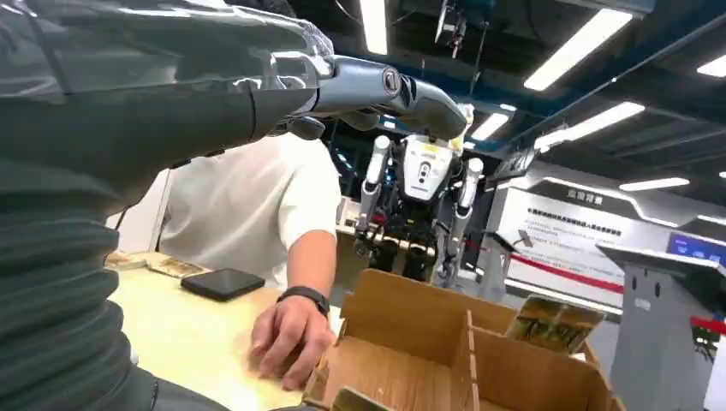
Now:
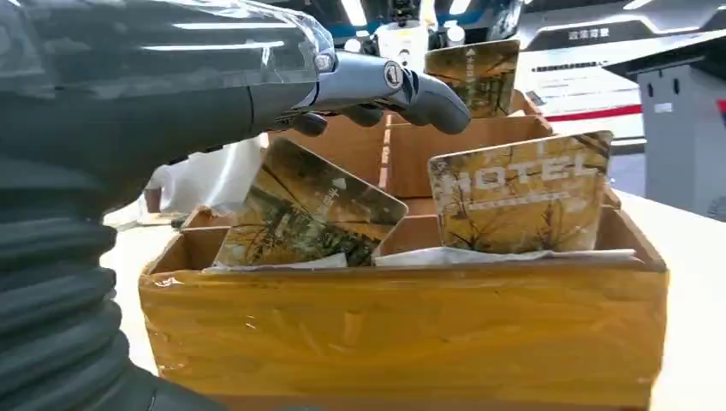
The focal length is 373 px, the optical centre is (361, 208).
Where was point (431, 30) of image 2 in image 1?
[456, 154]
